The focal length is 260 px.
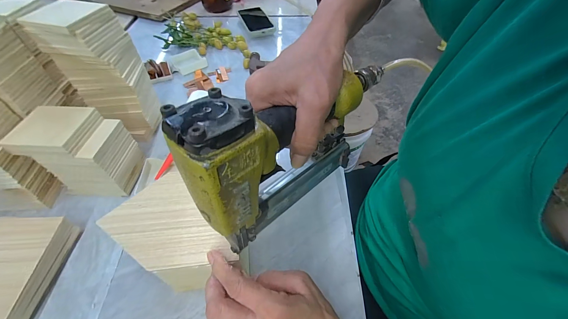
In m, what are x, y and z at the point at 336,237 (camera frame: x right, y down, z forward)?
(0.071, 0.106, 0.347)

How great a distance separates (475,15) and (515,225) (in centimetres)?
15.7

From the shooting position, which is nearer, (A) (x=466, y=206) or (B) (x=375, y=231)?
(A) (x=466, y=206)

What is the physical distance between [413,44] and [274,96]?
2375 mm

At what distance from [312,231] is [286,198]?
0.120 metres

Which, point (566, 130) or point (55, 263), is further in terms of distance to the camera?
point (55, 263)

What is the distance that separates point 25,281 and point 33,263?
2.0cm

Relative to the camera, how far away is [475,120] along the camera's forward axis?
19.5 centimetres

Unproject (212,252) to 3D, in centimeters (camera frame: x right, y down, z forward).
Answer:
(-6.7, 8.8, 24.1)

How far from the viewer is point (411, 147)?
25.3 centimetres

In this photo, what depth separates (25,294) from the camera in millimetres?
277

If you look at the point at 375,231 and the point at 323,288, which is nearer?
the point at 323,288

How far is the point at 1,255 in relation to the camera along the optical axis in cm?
29.9

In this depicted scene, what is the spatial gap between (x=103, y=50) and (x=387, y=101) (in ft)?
5.134

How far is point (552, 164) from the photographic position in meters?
0.151

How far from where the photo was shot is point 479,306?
0.596 ft

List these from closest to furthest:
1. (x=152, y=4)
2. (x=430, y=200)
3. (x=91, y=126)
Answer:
(x=430, y=200) → (x=91, y=126) → (x=152, y=4)

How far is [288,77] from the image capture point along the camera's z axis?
18.6cm

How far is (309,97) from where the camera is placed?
180 mm

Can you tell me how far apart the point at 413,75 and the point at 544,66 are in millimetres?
1793

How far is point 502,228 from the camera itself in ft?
0.570

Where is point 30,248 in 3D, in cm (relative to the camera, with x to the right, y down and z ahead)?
(-30.1, 10.6, 30.5)

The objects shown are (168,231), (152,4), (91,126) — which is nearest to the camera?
(168,231)
